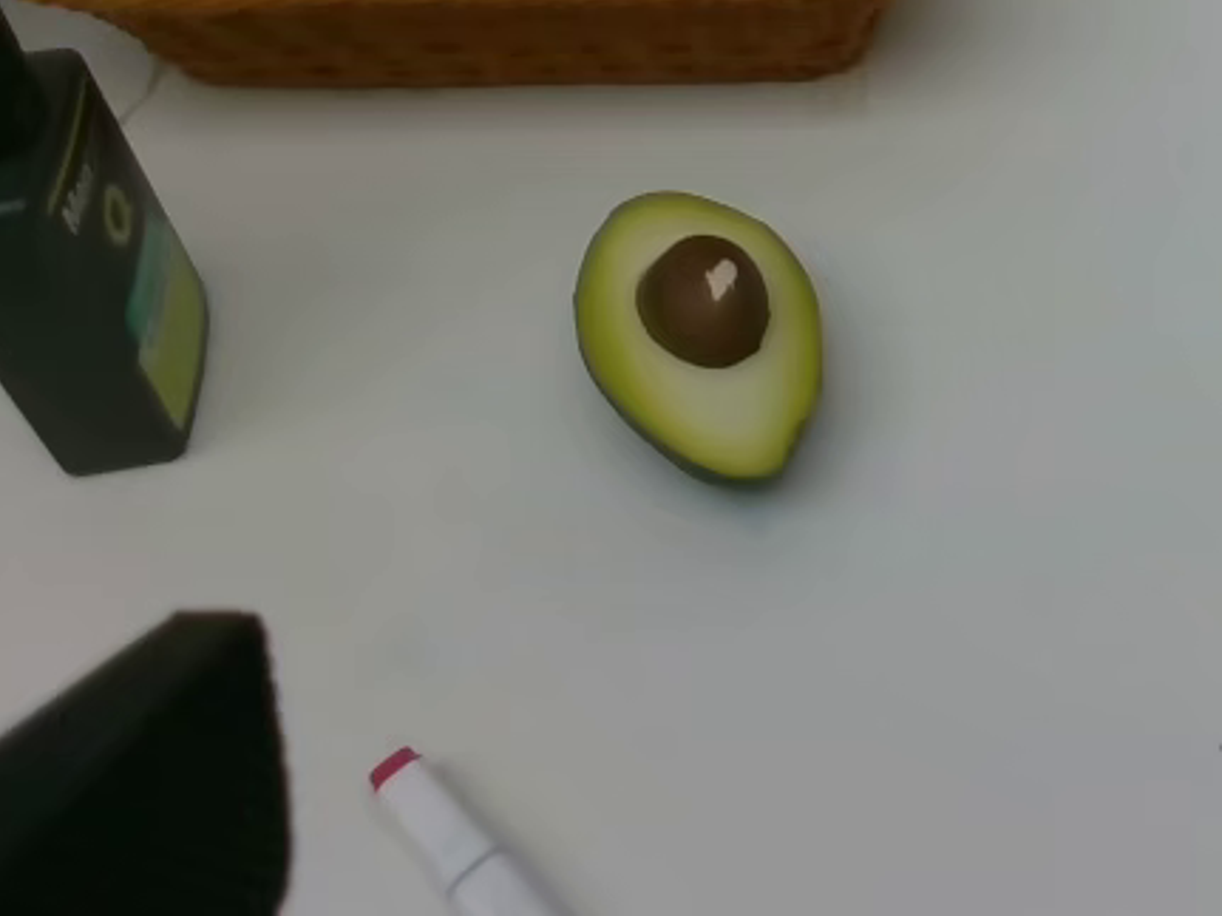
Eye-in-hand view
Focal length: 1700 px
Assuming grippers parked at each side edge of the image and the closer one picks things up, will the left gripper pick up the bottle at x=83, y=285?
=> yes
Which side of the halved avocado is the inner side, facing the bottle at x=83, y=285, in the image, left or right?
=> left
